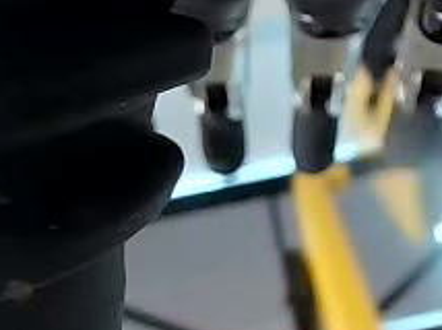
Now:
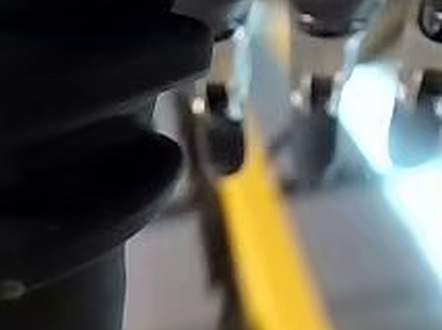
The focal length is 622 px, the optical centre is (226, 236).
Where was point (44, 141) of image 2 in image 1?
on the gripper
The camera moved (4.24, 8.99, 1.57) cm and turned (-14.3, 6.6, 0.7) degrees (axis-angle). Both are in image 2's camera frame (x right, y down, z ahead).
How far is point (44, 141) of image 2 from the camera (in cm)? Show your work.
In image 1: it moves with the camera, so can't triangulate
Estimated depth ≈ 6.4 cm
